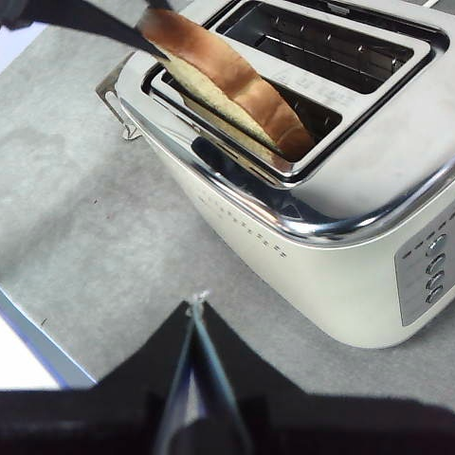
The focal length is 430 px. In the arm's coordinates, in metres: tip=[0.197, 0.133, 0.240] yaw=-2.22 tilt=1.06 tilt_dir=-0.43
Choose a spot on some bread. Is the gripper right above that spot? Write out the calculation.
Bread: pixel (223, 80)
Going straight down, the gripper lands at: (320, 448)
Gap right in the picture ≈ 0.011 m (measured in the arm's xy plane; from this camera angle, the point appears left of the landing spot)
Gap up in the picture ≈ 0.118 m
Picture right, in the arm's axes = (cos(yaw), sin(yaw)) = (cos(-2.22), sin(-2.22)) = (-0.605, -0.797)
Picture up, in the arm's axes = (-sin(yaw), cos(yaw)) = (0.797, -0.605)
Move = gap right × picture right + gap up × picture up = 0.011 × (-0.605, -0.797) + 0.118 × (0.797, -0.605) = (0.087, -0.080) m
New position = tip + move = (0.197, 0.133) + (0.087, -0.080) = (0.284, 0.053) m
Length of the move = √(0.087² + (-0.080)²) = 0.118 m
Lined up (within 0.02 m)? 0.118 ≥ 0.02, so no
